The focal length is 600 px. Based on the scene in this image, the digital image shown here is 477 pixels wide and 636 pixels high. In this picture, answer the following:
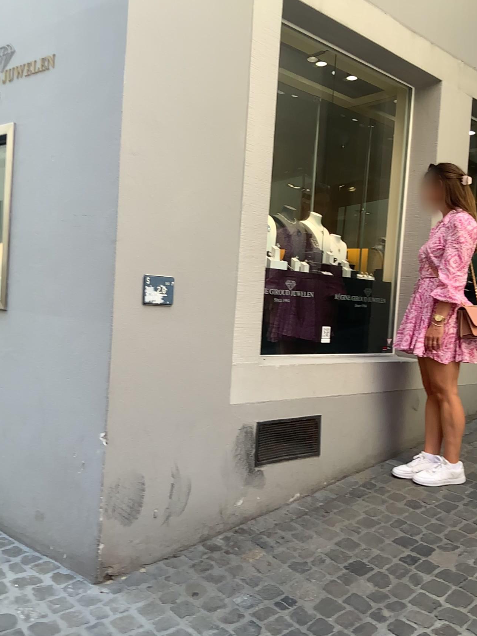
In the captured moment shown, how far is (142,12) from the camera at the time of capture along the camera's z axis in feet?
7.60

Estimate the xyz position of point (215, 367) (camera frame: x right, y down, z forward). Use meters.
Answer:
(-0.10, 0.22, 2.65)

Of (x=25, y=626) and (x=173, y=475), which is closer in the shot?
(x=25, y=626)

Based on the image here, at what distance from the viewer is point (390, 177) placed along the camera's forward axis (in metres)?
4.01

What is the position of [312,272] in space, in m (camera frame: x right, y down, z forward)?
(0.46, -0.28, 3.65)

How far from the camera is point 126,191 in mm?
2309

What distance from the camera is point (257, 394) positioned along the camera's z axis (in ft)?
9.29

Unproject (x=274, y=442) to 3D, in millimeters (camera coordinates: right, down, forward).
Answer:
(176, 615, 2937)

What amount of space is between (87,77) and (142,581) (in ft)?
6.62

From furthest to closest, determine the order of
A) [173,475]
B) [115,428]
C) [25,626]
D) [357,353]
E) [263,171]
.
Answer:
[357,353] > [263,171] > [173,475] > [115,428] > [25,626]

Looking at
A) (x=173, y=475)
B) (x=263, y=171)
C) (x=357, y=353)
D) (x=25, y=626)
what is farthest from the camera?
(x=357, y=353)

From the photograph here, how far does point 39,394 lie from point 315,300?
1.69m

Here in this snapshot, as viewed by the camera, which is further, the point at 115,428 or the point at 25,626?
the point at 115,428

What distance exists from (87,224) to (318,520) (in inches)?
67.3

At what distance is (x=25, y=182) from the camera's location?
2661 mm

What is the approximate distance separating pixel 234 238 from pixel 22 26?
4.36 ft

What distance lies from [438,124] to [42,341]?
268 centimetres

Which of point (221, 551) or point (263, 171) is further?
point (263, 171)

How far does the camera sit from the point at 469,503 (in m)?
2.94

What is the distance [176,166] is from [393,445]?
7.10 feet

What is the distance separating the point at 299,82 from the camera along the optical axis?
3.97 m

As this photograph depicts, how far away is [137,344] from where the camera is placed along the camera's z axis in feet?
7.80

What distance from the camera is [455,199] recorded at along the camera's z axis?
3142mm
